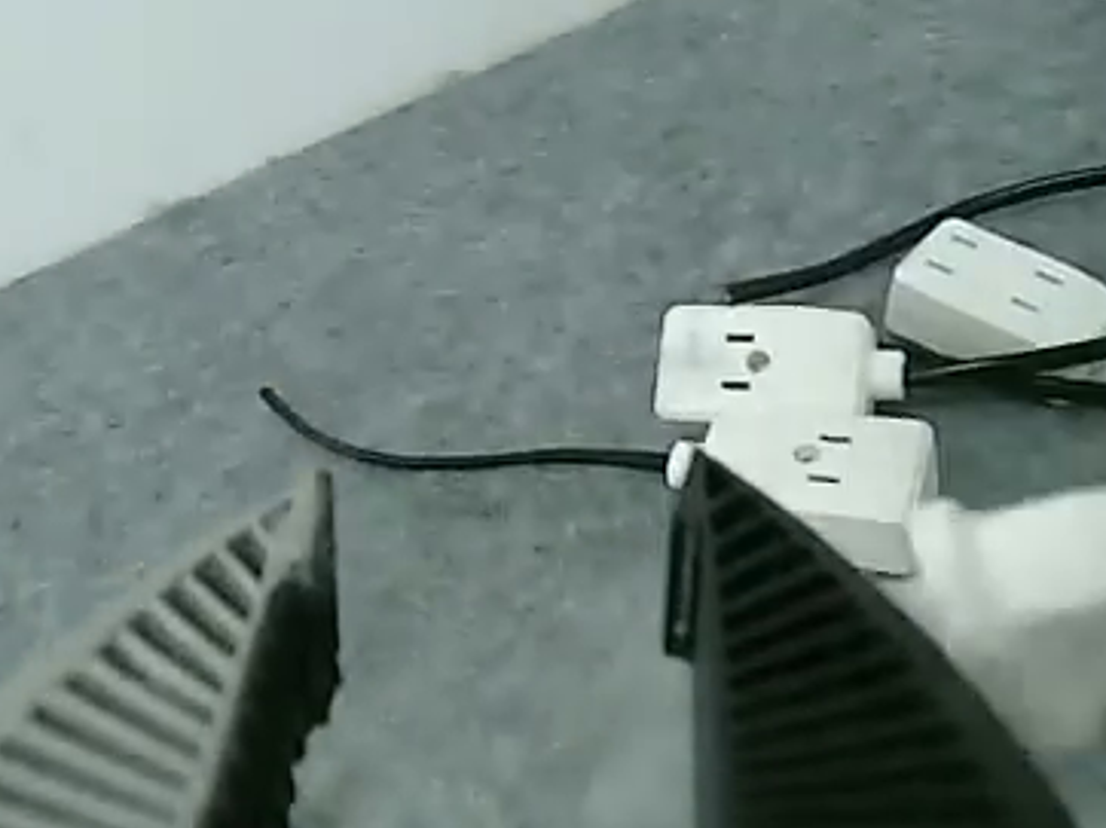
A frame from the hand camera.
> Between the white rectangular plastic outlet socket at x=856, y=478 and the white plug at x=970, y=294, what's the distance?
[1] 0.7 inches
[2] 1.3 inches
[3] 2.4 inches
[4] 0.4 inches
3
